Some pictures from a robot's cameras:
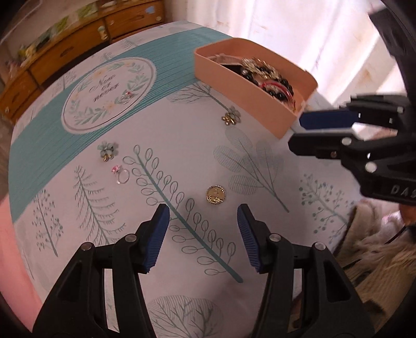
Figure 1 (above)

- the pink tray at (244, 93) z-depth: 18.8 cm
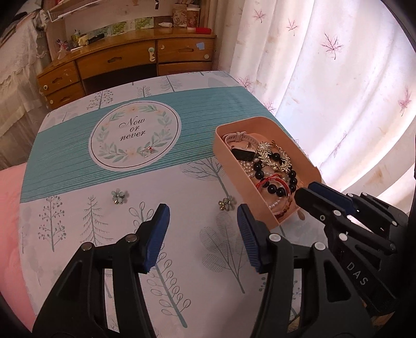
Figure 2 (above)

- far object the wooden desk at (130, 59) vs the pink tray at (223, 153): the wooden desk
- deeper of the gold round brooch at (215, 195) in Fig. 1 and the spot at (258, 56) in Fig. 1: the spot at (258, 56) in Fig. 1
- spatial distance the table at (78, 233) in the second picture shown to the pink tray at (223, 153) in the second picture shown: 27.2 cm
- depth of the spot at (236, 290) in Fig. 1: 12.3 cm
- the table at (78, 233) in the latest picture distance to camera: 17.4 cm
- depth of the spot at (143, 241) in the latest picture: 7.3 cm
